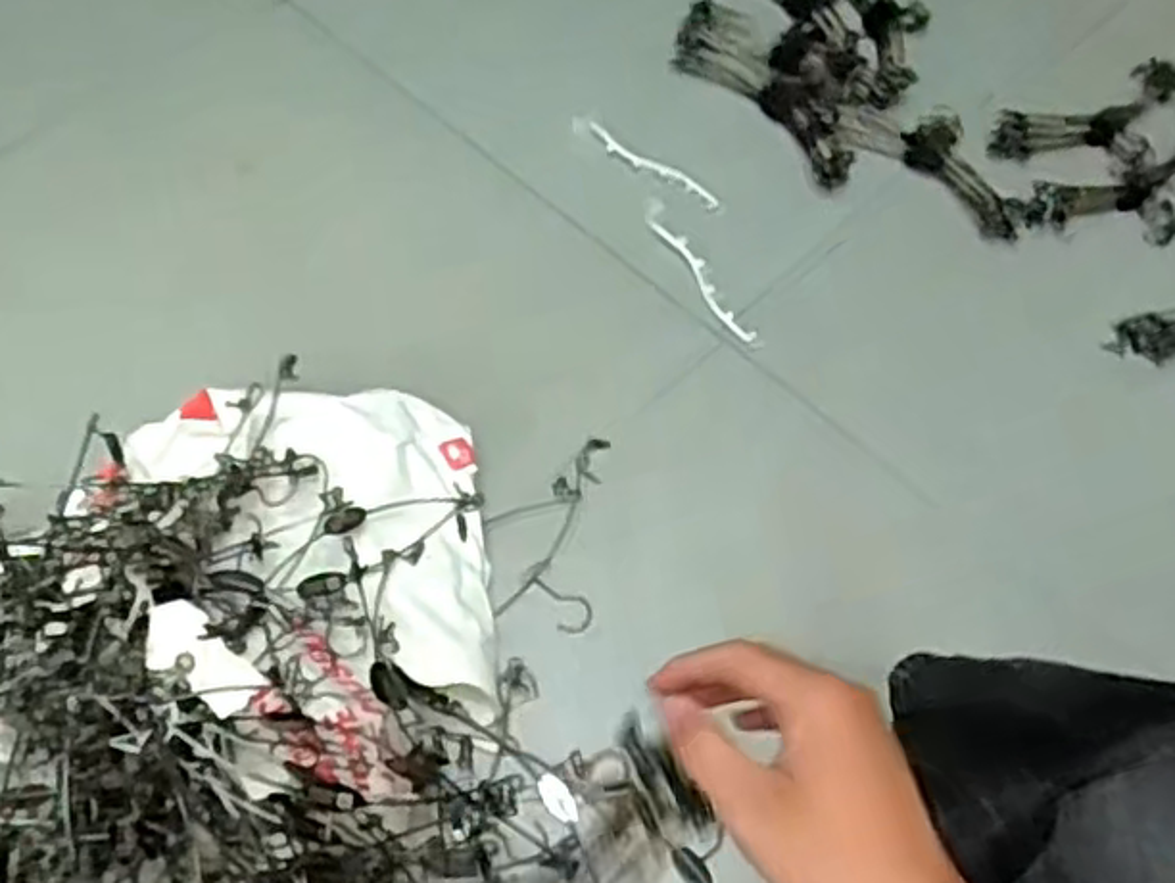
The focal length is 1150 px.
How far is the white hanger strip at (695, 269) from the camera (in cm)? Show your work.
Edges: (652, 211), (751, 345)
Actual span ≈ 18.4 cm
Apparent span = √((751 − 652)² + (345 − 211)²) = 167 px
Depth = focal length × actual span / apparent span = 1150 × 18.4 / 167 = 126.7 cm
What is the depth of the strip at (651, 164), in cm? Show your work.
Edges: (570, 120), (719, 206)
Actual span ≈ 20.5 cm
Apparent span = √((719 − 570)² + (206 − 120)²) = 172 px
Depth = focal length × actual span / apparent span = 1150 × 20.5 / 172 = 137.1 cm
